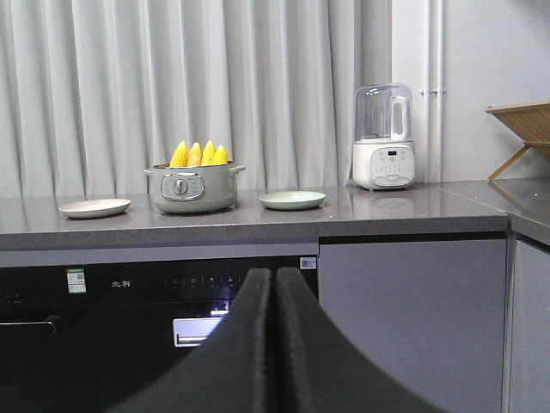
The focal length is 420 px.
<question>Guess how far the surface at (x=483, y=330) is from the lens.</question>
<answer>The range from the camera to the surface at (x=483, y=330) is 109.2 cm.</answer>
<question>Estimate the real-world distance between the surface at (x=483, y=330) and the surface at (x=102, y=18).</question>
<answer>A string stretched from the surface at (x=483, y=330) to the surface at (x=102, y=18) would measure 163.0 cm.</answer>
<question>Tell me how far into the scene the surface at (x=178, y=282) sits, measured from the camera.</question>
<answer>The z-distance from the camera to the surface at (x=178, y=282) is 108.9 cm.</answer>
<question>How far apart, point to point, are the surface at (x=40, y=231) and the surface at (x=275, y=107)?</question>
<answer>Measured point to point, the surface at (x=40, y=231) and the surface at (x=275, y=107) are 92.0 cm apart.</answer>
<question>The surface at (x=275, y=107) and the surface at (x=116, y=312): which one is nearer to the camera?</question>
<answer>Of the surface at (x=275, y=107) and the surface at (x=116, y=312), the one in front from the camera's view is the surface at (x=116, y=312).</answer>
